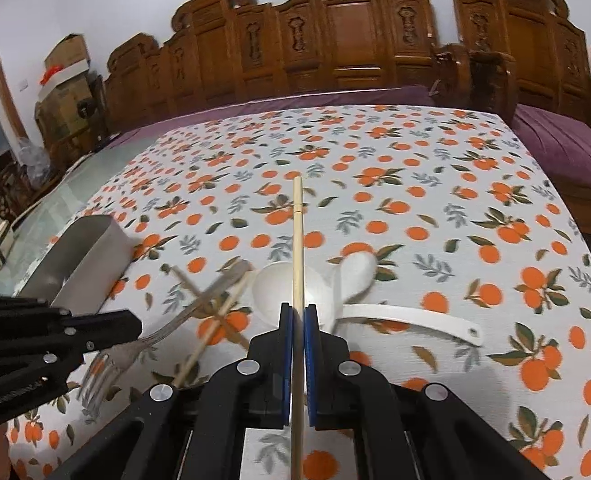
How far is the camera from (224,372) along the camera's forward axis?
2.89 inches

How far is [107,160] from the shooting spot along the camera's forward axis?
723 millimetres

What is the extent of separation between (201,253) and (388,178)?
8.97 inches

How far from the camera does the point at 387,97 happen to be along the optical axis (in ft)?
2.917

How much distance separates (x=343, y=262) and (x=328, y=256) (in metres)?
0.019

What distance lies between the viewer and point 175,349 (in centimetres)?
19.8

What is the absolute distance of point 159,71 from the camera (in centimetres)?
130.1

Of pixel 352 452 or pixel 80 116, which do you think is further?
pixel 80 116

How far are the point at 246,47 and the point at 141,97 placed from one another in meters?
0.838

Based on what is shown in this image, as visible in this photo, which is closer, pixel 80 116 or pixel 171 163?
pixel 171 163

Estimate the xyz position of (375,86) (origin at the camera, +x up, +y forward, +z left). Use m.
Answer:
(0.645, 1.009, -0.335)

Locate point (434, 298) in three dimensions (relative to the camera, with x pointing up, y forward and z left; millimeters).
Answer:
(-44, 188, -104)

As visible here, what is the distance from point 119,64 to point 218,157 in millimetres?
1760

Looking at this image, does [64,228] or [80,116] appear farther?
[80,116]

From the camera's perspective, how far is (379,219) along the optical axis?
26.3cm

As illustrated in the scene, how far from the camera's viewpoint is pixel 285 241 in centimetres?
26.6

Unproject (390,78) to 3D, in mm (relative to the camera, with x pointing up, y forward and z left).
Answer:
(670, 966, -389)

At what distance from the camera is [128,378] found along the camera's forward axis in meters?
0.182

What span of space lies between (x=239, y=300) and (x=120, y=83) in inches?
79.97

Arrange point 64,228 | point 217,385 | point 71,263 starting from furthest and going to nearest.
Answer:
point 64,228 → point 71,263 → point 217,385

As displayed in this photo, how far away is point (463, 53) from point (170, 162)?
693 mm

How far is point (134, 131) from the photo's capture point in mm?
1510

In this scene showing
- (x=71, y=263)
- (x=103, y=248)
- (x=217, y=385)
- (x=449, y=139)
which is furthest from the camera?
(x=449, y=139)
